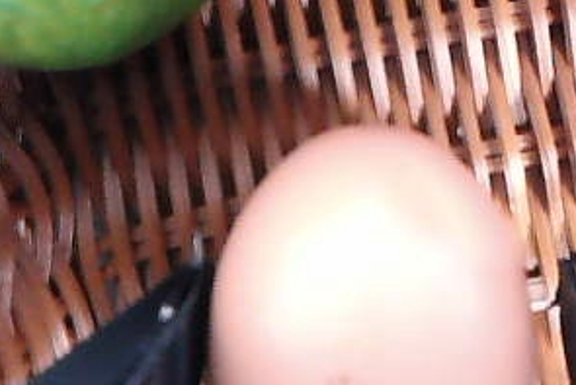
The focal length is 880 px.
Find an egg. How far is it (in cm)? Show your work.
Location: (371, 341)
Opposite edges: (211, 334), (532, 334)
Span in pixels = 532 - 211 = 321 px
True span ~ 3.9 cm
Distance from the camera = focal length * true span / span in pixels = 880 * 3.9 / 321 = 10.7 cm
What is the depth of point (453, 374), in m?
0.101
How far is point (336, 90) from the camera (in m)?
0.136
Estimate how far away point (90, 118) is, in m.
0.137
